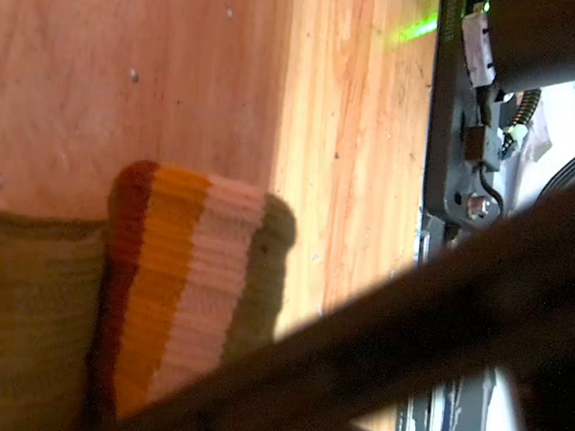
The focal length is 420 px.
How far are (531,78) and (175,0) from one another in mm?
207

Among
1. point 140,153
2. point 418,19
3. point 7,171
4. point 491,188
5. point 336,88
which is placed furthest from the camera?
point 491,188

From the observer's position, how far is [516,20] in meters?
0.238

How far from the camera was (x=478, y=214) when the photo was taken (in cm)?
25.6

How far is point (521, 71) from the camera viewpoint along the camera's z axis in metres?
0.251

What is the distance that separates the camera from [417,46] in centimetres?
22.0

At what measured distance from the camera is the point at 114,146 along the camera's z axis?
0.306 feet

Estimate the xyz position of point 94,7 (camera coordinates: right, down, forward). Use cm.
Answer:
(-4.4, -4.4, 8.9)

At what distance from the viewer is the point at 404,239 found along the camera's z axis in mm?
210

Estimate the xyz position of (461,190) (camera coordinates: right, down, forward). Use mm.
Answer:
(83, -11, 243)

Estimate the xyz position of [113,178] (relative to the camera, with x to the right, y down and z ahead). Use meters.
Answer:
(-0.041, -0.008, 0.093)

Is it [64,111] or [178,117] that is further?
[178,117]

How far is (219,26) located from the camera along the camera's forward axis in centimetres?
12.0

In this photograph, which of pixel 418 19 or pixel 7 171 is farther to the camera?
pixel 418 19

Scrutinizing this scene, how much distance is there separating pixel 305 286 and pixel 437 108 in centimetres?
12.6

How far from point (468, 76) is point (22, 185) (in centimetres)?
22.9

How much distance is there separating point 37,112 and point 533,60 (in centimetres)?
23.9

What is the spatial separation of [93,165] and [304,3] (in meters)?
0.096

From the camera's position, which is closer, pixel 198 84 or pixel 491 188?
pixel 198 84

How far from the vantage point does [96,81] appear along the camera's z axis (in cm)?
9.0

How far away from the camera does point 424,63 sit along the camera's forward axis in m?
0.224

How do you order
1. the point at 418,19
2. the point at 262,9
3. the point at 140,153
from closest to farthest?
1. the point at 140,153
2. the point at 262,9
3. the point at 418,19
